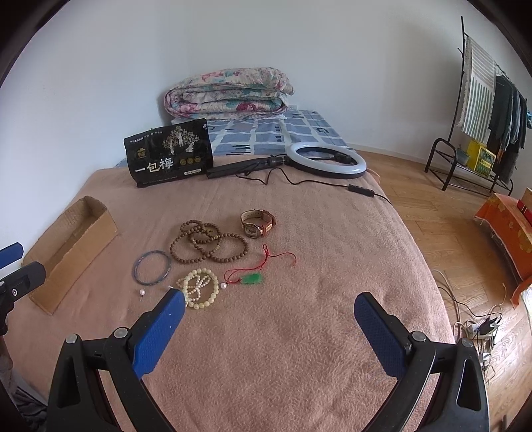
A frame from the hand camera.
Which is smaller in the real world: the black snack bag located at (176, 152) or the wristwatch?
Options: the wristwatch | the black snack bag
the wristwatch
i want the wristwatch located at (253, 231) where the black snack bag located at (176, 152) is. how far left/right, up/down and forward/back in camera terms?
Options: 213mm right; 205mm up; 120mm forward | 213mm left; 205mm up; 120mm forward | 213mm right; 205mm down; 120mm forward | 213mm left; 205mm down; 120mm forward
213mm left; 205mm up; 120mm forward
